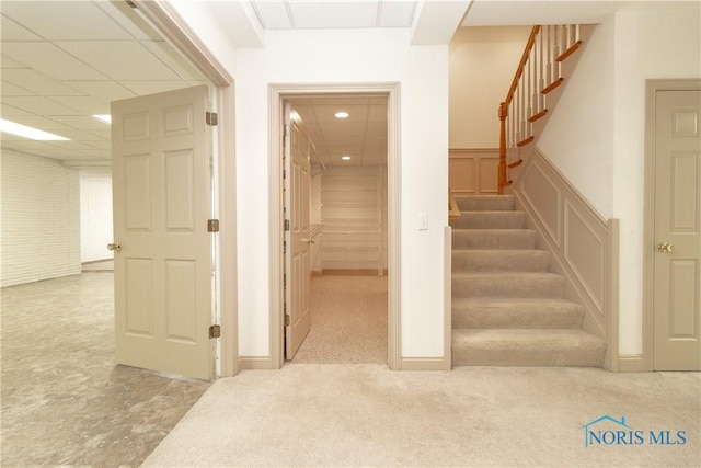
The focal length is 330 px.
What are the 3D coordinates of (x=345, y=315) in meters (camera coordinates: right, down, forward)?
(-0.06, 1.04, 4.25)

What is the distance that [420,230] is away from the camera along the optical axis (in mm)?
2584

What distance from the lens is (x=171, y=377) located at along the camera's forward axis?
2.53 m

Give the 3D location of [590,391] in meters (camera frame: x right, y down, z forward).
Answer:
(1.62, 1.06, 2.24)

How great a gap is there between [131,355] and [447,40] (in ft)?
11.5

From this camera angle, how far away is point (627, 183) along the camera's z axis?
253cm

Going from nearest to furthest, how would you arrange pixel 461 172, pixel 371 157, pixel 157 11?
pixel 157 11 → pixel 461 172 → pixel 371 157

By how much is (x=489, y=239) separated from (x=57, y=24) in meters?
4.14

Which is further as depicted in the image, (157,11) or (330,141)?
(330,141)

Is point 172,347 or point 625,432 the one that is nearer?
point 625,432

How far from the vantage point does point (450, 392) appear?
2.24 meters

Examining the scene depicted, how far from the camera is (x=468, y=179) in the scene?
17.8ft

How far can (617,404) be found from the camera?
2.08 metres

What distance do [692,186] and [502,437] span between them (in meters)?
2.41

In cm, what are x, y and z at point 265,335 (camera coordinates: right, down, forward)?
(-67, 80, 262)

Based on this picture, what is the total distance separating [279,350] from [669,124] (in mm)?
3448

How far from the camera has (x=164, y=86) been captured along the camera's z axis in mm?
3566

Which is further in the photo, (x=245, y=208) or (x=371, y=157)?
(x=371, y=157)

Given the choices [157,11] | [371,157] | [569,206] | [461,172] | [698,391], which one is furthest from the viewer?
[371,157]

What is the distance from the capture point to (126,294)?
2691 mm

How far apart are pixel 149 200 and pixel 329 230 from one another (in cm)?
537

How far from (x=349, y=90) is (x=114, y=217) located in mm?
2134

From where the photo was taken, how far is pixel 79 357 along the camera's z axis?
290cm
